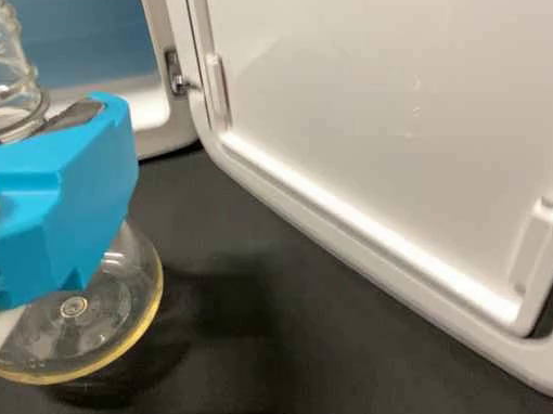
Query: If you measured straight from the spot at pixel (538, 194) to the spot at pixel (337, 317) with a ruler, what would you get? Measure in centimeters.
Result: Roughly 10.9 centimeters.
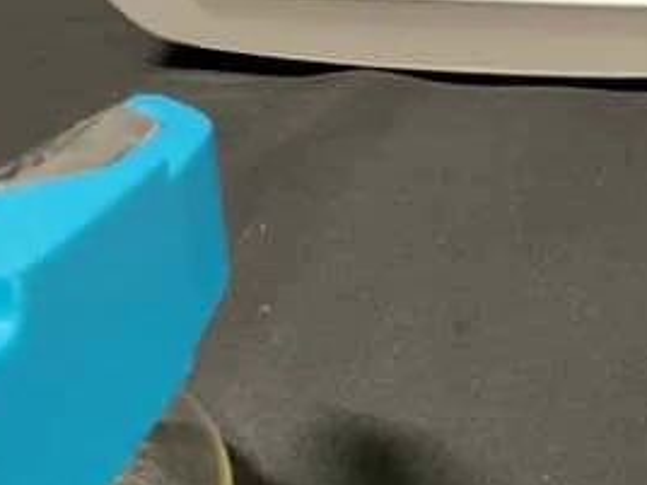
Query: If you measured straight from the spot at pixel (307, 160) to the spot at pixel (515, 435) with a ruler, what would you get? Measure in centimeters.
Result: Roughly 12.6 centimeters.
